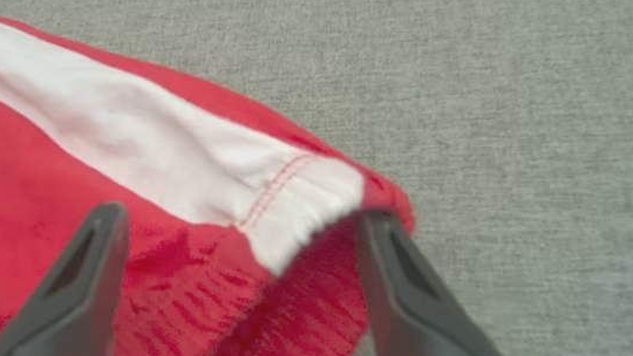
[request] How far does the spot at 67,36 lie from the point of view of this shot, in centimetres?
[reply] About 20.0 centimetres.
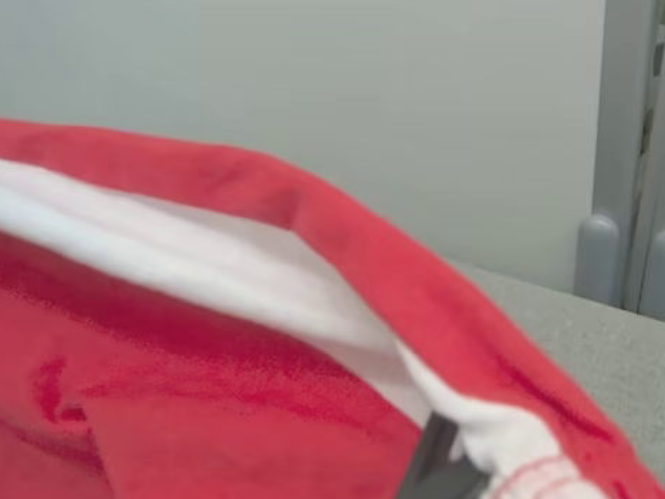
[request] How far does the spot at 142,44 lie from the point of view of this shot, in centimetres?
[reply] About 84.9 centimetres.
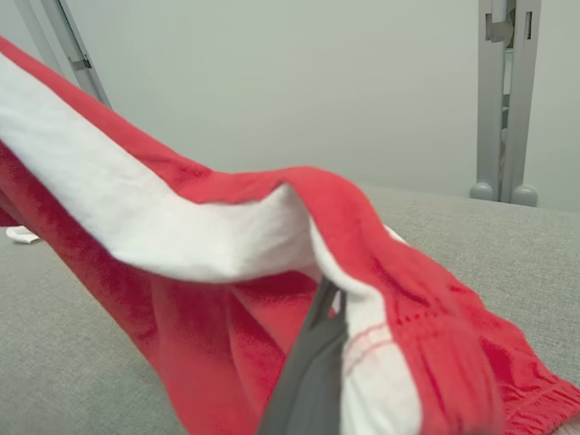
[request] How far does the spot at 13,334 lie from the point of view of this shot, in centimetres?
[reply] About 39.3 centimetres.
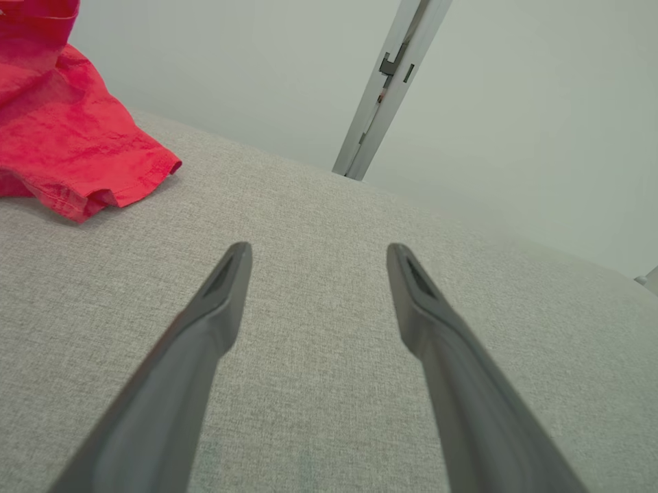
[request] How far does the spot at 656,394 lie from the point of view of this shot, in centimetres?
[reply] About 32.4 centimetres.
